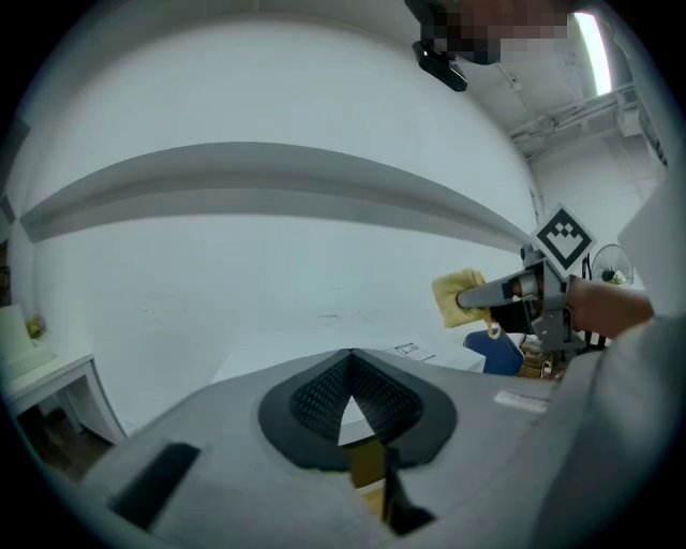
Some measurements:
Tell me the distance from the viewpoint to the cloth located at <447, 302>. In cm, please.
22.3
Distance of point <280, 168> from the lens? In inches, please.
18.6
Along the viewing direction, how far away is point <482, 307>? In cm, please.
17.6
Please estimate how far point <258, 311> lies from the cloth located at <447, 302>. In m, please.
0.518
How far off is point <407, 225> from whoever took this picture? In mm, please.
669
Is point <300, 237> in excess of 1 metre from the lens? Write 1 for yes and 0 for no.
0
